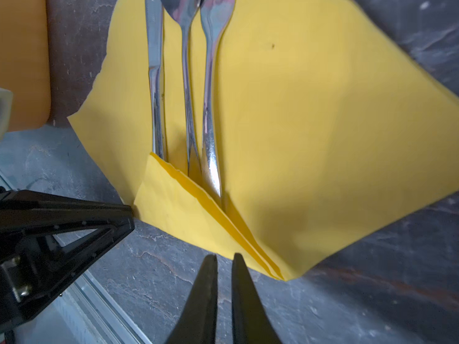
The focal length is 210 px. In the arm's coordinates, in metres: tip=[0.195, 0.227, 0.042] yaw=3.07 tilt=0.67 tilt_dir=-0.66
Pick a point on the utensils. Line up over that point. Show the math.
Utensils: at (181, 5)
Spot straight below the gripper: (246, 243)
Offset right in the image ≈ -0.044 m
Offset up in the image ≈ 0.128 m
Image right, in the arm's axes = (cos(yaw), sin(yaw)) = (cos(3.07), sin(3.07)) = (-0.997, 0.072)
Image up, in the arm's axes = (-sin(yaw), cos(yaw)) = (-0.072, -0.997)
Move = offset right × image right + offset up × image up = -0.044 × (-0.997, 0.072) + 0.128 × (-0.072, -0.997) = (0.035, -0.131) m
Target = tip + move = (0.195, 0.227) + (0.035, -0.131) = (0.230, 0.096) m
Distance to move = √(0.035² + (-0.131)²) = 0.136 m
Lined up before moving (within 0.02 m)? 0.136 ≥ 0.02, so no
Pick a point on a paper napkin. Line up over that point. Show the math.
Paper napkin: at (317, 117)
Spot straight below the gripper: (246, 243)
Offset right in the image ≈ 0.033 m
Offset up in the image ≈ 0.063 m
Image right, in the arm's axes = (cos(yaw), sin(yaw)) = (cos(3.07), sin(3.07)) = (-0.997, 0.072)
Image up, in the arm's axes = (-sin(yaw), cos(yaw)) = (-0.072, -0.997)
Move = offset right × image right + offset up × image up = 0.033 × (-0.997, 0.072) + 0.063 × (-0.072, -0.997) = (-0.037, -0.060) m
Target = tip + move = (0.195, 0.227) + (-0.037, -0.060) = (0.158, 0.167) m
Distance to move = √((-0.037)² + (-0.060)²) = 0.070 m
Lined up before moving (within 0.02 m)? 0.070 ≥ 0.02, so no
